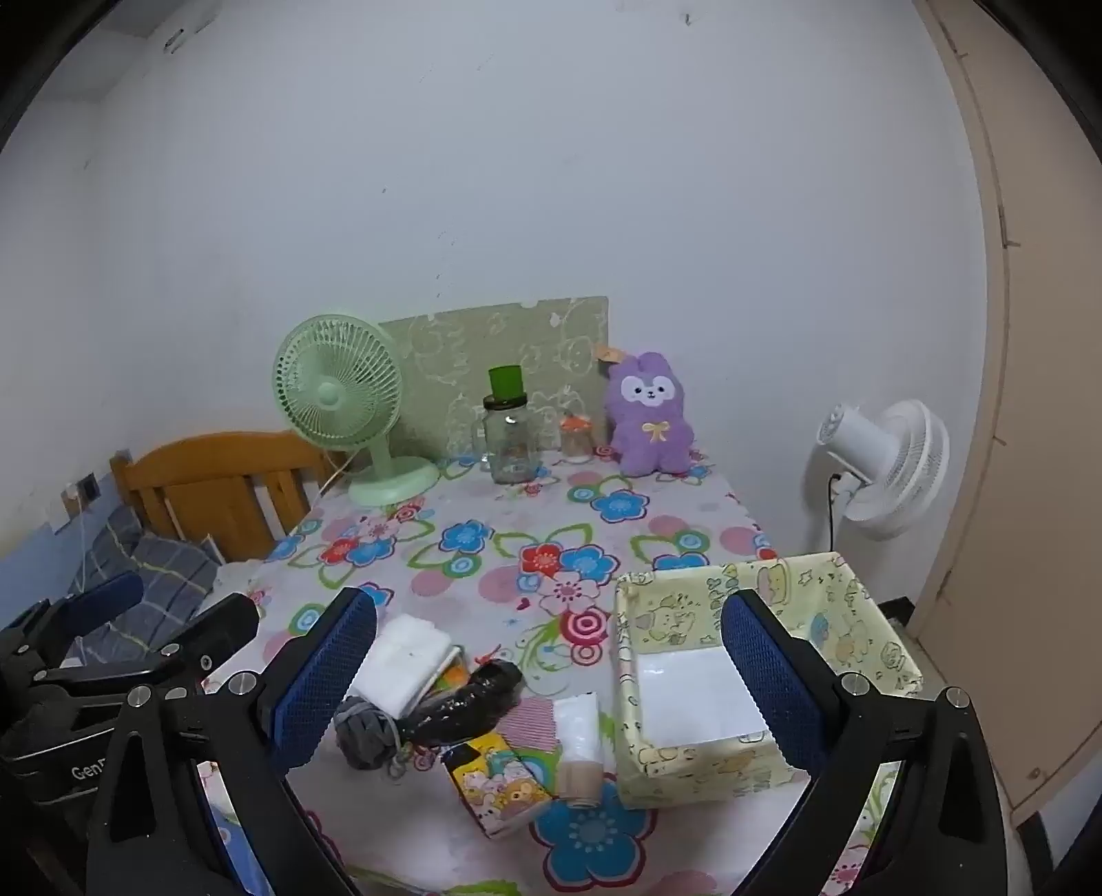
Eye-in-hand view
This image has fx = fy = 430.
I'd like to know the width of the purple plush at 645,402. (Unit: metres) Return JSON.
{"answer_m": 0.121}

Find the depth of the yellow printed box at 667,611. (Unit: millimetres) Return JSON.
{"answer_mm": 318}

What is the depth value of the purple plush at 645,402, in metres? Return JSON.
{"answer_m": 0.678}

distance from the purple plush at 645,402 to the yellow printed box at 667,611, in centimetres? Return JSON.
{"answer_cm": 43.0}

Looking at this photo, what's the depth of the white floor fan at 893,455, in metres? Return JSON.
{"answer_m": 0.597}

